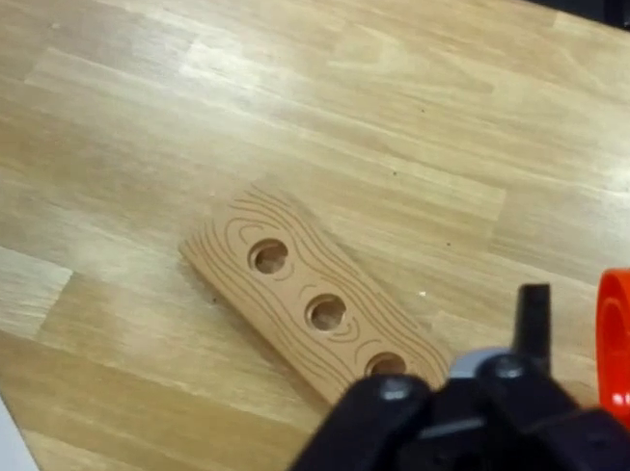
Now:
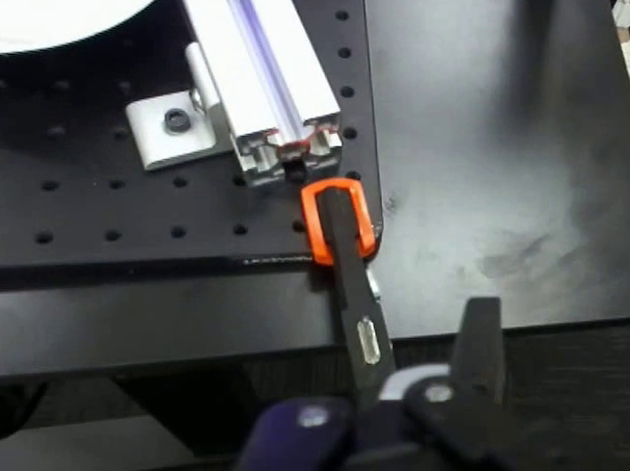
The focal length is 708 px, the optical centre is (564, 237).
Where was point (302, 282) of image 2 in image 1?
out of view
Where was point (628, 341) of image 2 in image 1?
out of view
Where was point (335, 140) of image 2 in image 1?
out of view
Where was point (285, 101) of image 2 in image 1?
out of view
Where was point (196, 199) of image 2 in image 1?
out of view
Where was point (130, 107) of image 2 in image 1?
out of view
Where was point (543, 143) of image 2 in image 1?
out of view
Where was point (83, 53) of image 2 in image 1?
out of view
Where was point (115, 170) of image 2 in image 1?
out of view
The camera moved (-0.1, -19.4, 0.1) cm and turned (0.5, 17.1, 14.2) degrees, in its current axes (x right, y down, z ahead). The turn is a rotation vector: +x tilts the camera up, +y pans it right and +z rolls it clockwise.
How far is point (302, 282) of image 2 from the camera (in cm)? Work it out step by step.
Match in image 1: out of view, so can't triangulate
Depth by eye ≈ 32.7 cm
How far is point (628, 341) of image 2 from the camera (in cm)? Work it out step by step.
Match in image 1: out of view, so can't triangulate
Depth by eye ≈ 111.7 cm
